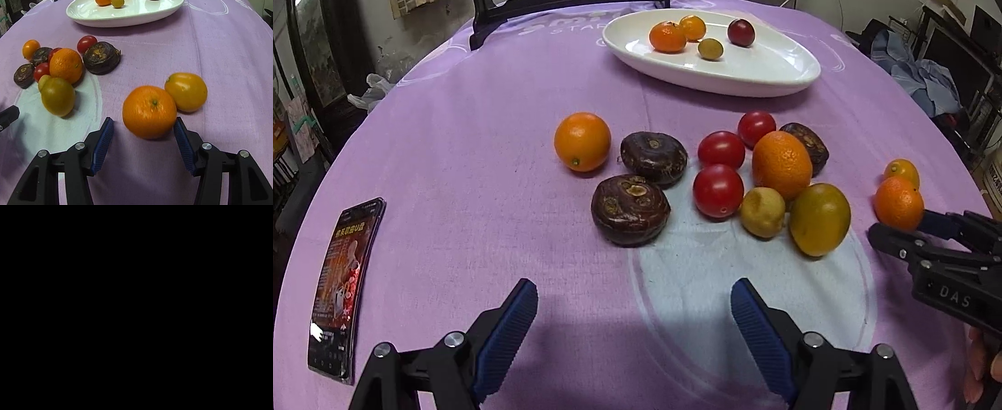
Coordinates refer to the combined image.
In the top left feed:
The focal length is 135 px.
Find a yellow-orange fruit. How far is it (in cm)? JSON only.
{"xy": [186, 91], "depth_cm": 11.0}
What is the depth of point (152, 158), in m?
0.11
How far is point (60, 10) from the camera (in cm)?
29.9
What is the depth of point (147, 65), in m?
0.17
